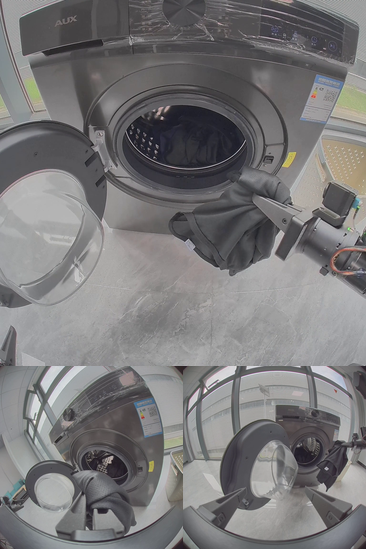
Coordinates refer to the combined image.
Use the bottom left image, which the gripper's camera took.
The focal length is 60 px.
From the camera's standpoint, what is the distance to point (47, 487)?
1.113ft

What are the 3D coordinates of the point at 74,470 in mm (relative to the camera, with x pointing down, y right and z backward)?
(93, -120, -430)

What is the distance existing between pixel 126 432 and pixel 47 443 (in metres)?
2.58

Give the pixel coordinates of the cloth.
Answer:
(103, 492)

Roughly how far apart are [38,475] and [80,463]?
29.4cm

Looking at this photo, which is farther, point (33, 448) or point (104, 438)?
point (33, 448)

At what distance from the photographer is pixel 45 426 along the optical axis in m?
1.49

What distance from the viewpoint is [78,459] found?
389 millimetres

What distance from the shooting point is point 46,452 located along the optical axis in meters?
2.27

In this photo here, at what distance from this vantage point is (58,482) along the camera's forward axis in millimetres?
356

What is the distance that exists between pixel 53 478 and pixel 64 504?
0.25 m

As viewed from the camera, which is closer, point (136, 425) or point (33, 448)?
point (136, 425)

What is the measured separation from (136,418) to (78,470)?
0.44 metres

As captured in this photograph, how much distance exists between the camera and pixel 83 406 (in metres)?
0.18

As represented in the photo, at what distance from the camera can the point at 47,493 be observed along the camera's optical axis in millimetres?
342

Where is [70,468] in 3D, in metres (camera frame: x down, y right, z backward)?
(0.075, -0.142, -0.413)

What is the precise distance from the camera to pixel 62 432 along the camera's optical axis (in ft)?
0.96
